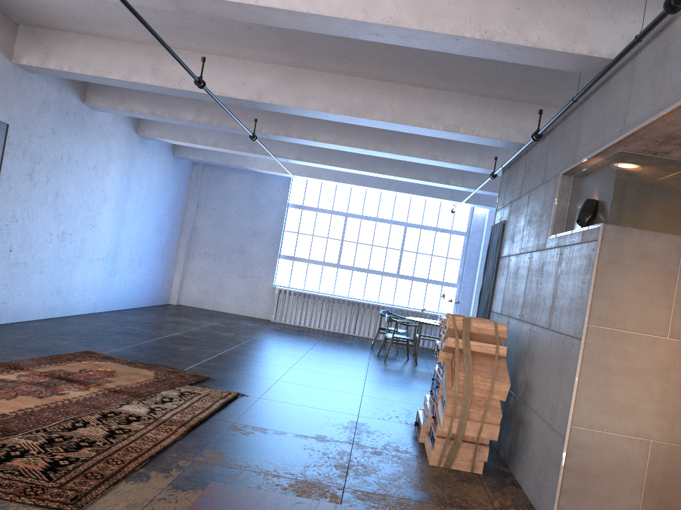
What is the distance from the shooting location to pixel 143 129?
11.4 m

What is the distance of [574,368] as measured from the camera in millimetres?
4096

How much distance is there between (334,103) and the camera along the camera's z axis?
24.4ft

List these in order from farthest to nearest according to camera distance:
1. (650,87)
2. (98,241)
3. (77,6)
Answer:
1. (98,241)
2. (77,6)
3. (650,87)

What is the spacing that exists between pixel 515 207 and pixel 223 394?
13.1ft

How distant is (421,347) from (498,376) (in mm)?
9349

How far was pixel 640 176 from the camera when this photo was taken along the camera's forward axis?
422 cm

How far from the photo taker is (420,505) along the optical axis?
4105 millimetres

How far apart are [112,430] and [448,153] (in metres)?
6.43

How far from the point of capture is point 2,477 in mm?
3423

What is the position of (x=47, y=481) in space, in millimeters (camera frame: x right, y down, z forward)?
(-1877, 1261, 3478)

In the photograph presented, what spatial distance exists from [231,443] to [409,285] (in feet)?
33.9

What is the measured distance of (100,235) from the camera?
1065cm

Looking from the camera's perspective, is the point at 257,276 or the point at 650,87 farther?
the point at 257,276

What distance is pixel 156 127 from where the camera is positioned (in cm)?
1138

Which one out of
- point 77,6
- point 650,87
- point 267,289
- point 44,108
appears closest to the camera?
point 650,87

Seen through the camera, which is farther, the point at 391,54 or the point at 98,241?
the point at 98,241

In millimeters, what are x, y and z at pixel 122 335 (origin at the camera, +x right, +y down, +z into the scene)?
(-3723, 1028, 9004)

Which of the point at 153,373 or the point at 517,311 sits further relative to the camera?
the point at 153,373

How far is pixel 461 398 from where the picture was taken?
4.93 m

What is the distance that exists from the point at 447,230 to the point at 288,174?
426 centimetres

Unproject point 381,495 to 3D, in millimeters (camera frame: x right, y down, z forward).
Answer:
(114, 1616, 4169)

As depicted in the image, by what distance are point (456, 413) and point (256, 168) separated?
9647 millimetres
